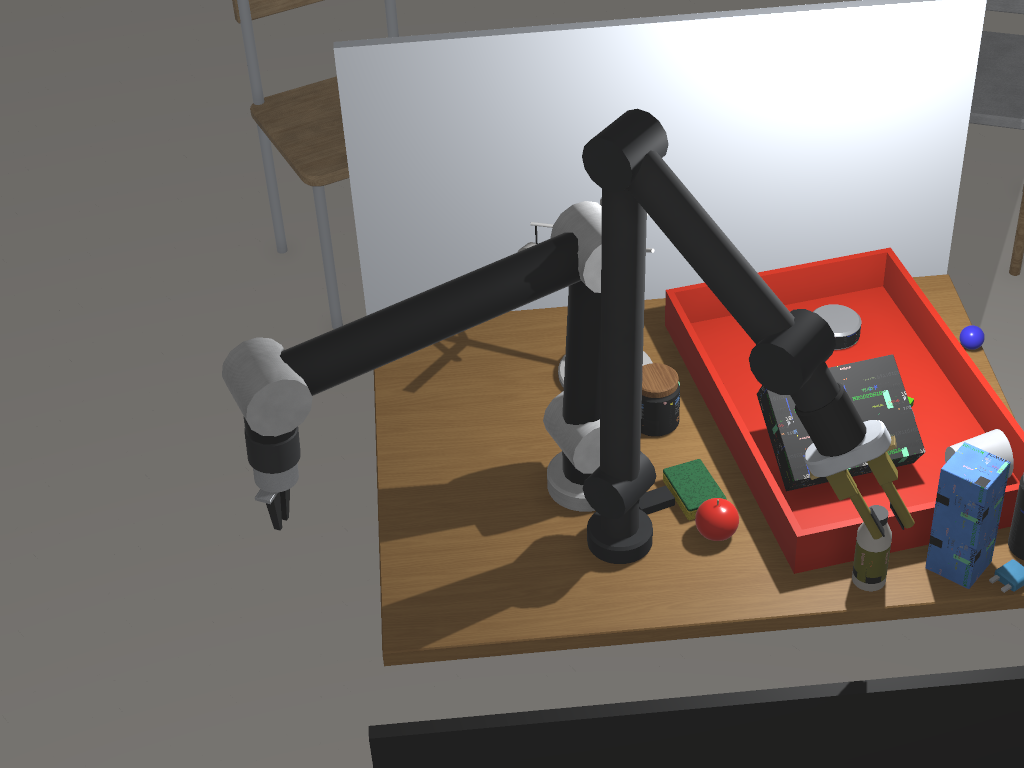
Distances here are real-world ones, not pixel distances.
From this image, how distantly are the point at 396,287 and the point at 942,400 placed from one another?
929mm

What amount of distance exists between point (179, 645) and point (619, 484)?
1.51 m

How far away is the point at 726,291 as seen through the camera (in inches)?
81.17

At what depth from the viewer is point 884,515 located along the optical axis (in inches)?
93.85

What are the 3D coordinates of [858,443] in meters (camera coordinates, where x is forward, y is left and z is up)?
(2.096, -0.418, -0.072)

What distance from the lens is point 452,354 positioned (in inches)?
114.24

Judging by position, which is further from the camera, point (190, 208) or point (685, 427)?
point (190, 208)

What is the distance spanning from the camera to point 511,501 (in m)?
2.63

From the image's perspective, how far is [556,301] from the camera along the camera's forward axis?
3.03 metres

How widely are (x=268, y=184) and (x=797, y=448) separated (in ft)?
7.56

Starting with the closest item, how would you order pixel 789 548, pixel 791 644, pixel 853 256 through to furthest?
pixel 789 548 → pixel 853 256 → pixel 791 644

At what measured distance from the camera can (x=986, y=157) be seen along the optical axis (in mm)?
4867

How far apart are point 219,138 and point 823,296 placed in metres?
2.63

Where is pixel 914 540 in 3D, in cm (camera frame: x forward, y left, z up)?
(250.7, -58.0, -22.6)

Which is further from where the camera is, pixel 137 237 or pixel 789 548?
pixel 137 237

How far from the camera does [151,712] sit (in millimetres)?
3479

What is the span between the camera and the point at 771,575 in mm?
2487

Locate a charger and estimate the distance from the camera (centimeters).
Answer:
(1009, 576), 244.2 centimeters

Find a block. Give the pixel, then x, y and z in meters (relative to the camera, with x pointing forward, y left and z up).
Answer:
[656, 500], at (2.592, -0.215, -0.174)
